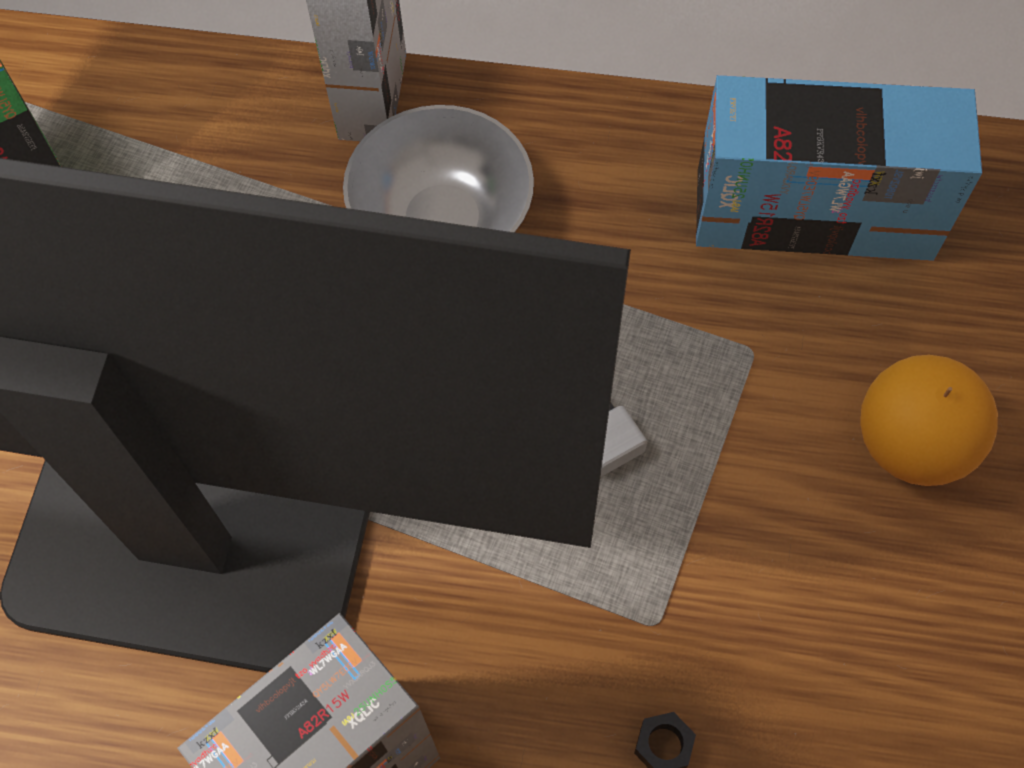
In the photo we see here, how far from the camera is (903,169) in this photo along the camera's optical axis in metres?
0.832

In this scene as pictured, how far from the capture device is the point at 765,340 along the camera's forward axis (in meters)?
0.906

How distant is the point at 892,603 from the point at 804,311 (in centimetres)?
21.2

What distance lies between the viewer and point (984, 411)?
0.805 metres

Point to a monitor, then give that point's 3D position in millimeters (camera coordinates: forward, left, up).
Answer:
(277, 400), at (614, 110, -8)

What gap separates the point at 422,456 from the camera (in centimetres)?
64.8

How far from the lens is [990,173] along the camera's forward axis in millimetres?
960

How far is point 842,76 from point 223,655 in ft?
4.340

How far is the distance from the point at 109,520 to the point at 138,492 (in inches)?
2.92

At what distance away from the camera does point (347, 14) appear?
850 mm

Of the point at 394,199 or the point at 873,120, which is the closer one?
the point at 873,120

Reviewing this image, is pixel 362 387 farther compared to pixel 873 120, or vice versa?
pixel 873 120

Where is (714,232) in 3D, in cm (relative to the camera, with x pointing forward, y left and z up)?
(91.8, -14.2, 10.7)

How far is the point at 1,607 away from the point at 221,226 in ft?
1.547

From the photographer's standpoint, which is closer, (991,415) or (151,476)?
(151,476)

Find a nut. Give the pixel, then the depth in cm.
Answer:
[671, 725], 78.3 cm

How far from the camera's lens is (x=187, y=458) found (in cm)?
71.6

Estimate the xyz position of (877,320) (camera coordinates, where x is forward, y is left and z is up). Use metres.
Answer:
(0.911, -0.255, 0.044)

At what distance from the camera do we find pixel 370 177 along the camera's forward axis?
3.069ft
